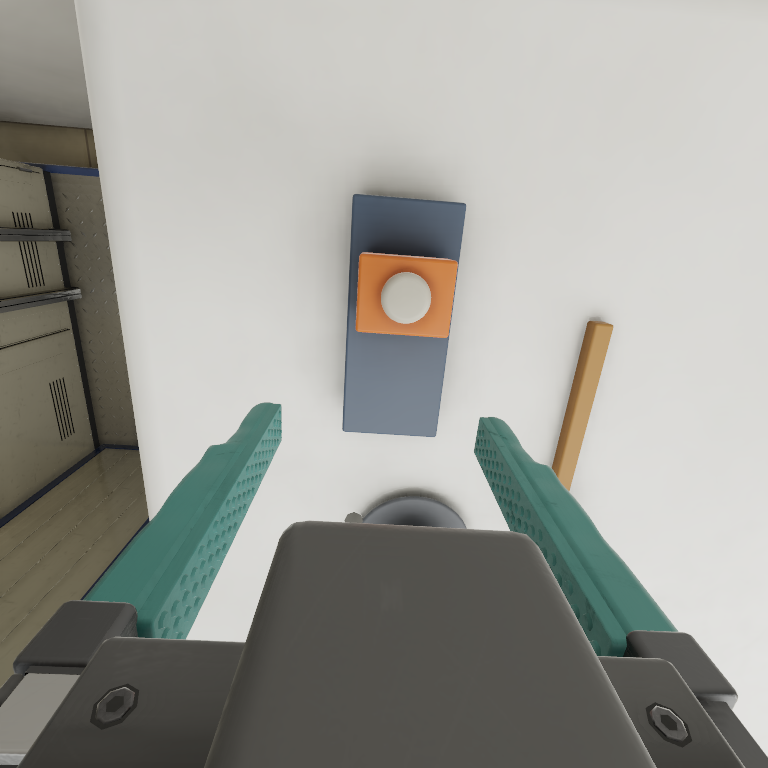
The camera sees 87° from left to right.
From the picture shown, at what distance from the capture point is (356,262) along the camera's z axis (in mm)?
254

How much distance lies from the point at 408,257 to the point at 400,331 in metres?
0.041

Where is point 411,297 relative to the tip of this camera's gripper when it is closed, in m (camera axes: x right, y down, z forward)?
(0.017, -0.066, 0.052)

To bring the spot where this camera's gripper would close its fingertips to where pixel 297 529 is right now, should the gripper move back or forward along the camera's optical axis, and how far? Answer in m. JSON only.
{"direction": "back", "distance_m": 0.121}

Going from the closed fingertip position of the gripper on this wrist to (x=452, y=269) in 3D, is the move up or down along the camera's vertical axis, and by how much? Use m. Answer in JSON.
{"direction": "up", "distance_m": 0.082}

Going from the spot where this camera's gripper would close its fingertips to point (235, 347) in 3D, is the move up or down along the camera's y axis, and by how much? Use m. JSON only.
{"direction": "up", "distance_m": 0.046}

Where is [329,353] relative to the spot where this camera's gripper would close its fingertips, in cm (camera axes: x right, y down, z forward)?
(-4.0, -4.2, 14.0)

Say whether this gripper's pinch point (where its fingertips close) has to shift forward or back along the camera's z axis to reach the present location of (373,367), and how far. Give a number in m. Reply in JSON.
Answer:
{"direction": "forward", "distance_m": 0.110}

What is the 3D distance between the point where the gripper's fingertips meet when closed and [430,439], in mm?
173

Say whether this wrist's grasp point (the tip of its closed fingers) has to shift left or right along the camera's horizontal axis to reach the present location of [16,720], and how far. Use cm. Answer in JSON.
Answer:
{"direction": "left", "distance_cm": 4.6}

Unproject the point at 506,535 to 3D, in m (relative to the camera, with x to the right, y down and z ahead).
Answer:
(0.015, 0.018, 0.048)

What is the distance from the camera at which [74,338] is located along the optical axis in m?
1.075

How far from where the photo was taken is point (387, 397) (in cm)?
28.5

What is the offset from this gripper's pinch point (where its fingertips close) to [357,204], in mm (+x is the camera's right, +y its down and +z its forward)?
(-14, -127, 75)

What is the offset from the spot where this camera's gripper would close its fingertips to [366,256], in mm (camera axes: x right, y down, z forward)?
(-8, -88, 52)

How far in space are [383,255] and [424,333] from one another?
5.0cm

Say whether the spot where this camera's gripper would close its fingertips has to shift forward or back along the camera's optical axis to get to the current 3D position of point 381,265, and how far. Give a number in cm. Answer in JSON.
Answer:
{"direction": "forward", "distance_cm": 5.4}

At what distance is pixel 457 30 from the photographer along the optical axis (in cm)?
24.2

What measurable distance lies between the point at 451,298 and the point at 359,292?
0.052 metres

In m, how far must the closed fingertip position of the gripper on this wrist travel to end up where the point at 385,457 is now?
0.177
